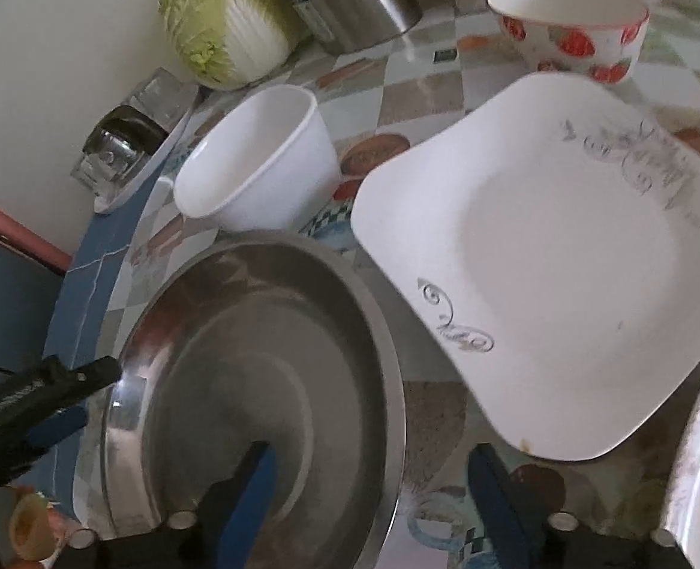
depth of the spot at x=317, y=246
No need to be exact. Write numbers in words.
Eighteen centimetres.

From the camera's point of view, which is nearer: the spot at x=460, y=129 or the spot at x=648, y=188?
The spot at x=648, y=188.

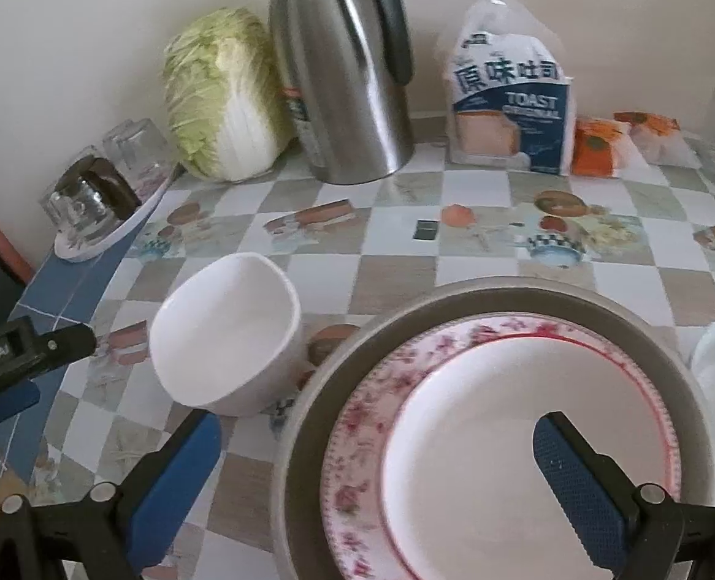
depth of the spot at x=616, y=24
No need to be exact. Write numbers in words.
Twenty-nine centimetres.

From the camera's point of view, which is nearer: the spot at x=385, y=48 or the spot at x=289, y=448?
The spot at x=289, y=448.

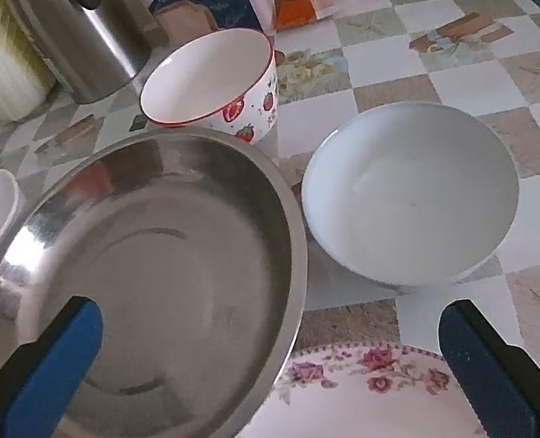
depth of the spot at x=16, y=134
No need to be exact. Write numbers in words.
Forty-nine centimetres.

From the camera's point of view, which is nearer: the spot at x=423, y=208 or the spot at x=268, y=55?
The spot at x=423, y=208.

